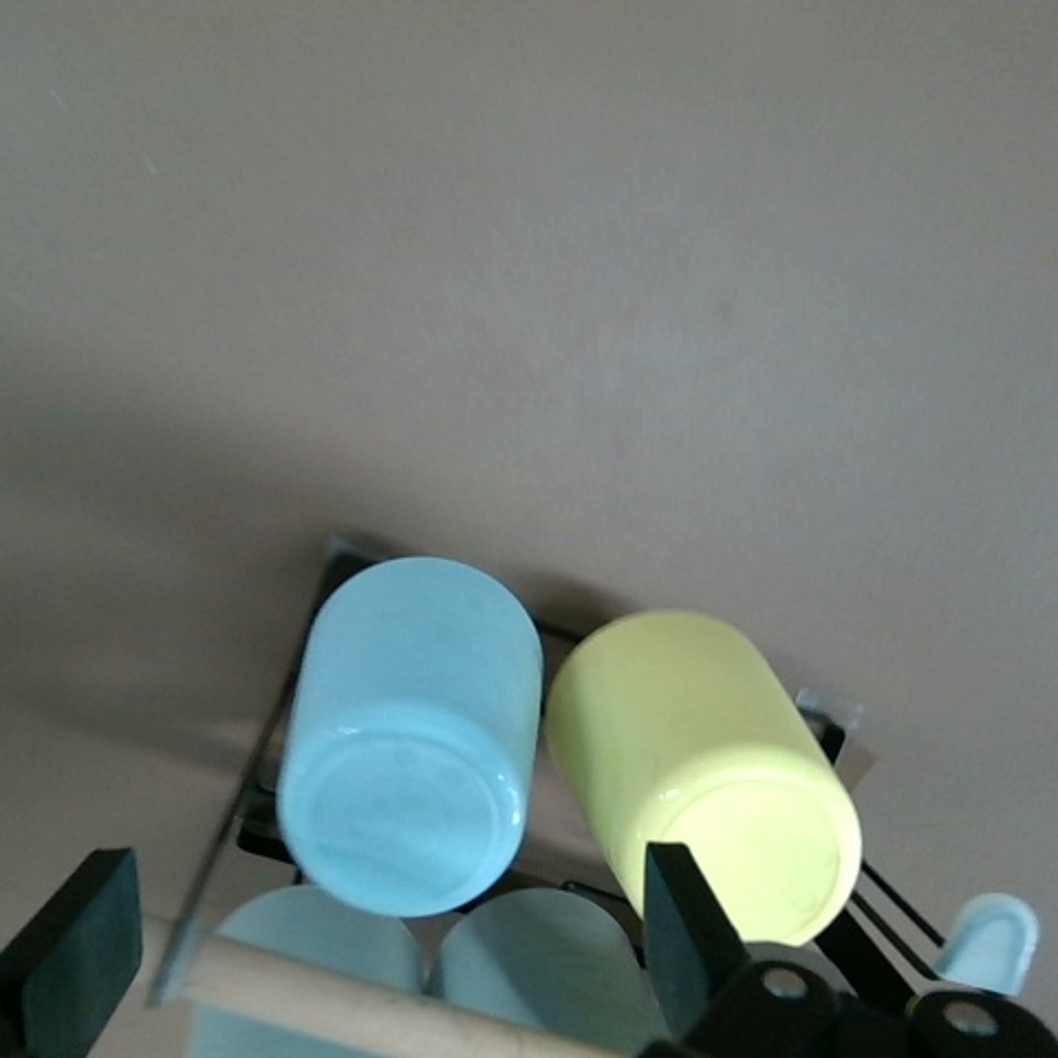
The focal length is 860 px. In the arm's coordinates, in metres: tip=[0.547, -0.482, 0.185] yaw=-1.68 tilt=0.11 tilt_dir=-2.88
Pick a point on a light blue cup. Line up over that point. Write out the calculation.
Light blue cup: at (408, 759)
Going straight down, the gripper lands at: (398, 785)
Error right in the picture ~ 0.002 m
Error up in the picture ~ 0.006 m
Picture right, in the arm's axes = (cos(yaw), sin(yaw)) = (cos(-1.68), sin(-1.68)) = (-0.109, -0.994)
Picture up, in the arm's axes = (-sin(yaw), cos(yaw)) = (0.994, -0.109)
Move = error right * picture right + error up * picture up = 0.002 * (-0.109, -0.994) + 0.006 * (0.994, -0.109) = (0.006, -0.003) m
Goal = tip + move = (0.547, -0.482) + (0.006, -0.003) = (0.553, -0.485) m
Length of the move = sqrt(0.006**2 + (-0.003)**2) = 0.007 m
Lined up before the move (within 0.02 m)? 0.007 < 0.02, so yes
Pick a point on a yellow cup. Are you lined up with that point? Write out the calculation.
Yellow cup: at (710, 759)
Going straight down, the gripper lands at: (398, 785)
Error right in the picture ~ 0.072 m
Error up in the picture ~ 0.003 m
Picture right, in the arm's axes = (cos(yaw), sin(yaw)) = (cos(-1.68), sin(-1.68)) = (-0.109, -0.994)
Picture up, in the arm's axes = (-sin(yaw), cos(yaw)) = (0.994, -0.109)
Move = error right * picture right + error up * picture up = 0.072 * (-0.109, -0.994) + 0.003 * (0.994, -0.109) = (-0.005, -0.072) m
Goal = tip + move = (0.547, -0.482) + (-0.005, -0.072) = (0.542, -0.554) m
Length of the move = sqrt((-0.005)**2 + (-0.072)**2) = 0.072 m
Lined up (within 0.02 m)? 0.072 >= 0.02, so no
